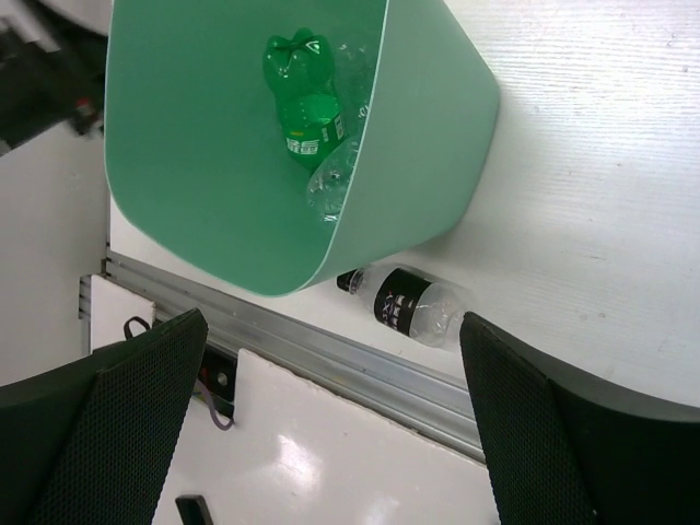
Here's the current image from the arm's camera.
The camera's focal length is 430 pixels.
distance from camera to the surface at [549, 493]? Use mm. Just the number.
82
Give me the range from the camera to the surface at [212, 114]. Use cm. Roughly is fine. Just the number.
36
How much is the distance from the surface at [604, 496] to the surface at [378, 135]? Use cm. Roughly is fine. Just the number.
18
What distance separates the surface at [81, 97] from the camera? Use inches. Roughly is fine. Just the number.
14
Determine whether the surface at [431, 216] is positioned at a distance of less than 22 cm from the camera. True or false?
false
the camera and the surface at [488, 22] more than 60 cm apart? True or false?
false
